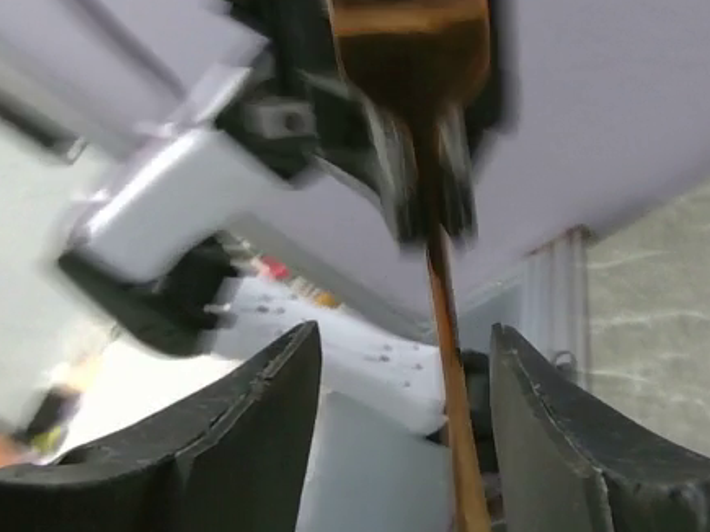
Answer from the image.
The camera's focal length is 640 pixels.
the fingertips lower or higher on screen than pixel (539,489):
higher
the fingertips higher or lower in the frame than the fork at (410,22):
lower
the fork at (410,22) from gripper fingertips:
6.9 centimetres
